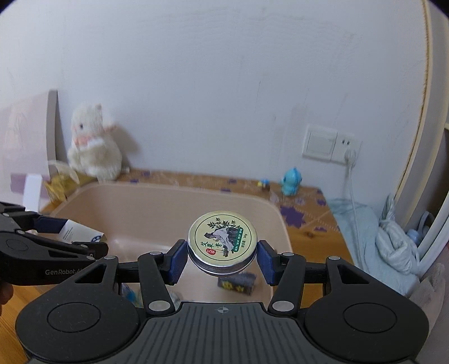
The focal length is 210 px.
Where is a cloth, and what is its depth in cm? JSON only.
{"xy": [370, 262], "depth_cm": 40.1}
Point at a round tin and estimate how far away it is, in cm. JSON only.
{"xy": [222, 238], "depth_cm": 13.8}
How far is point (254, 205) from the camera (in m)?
0.283
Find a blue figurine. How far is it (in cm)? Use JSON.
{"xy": [292, 180], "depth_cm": 50.0}
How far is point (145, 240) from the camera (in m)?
0.344
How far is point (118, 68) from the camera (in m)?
0.444
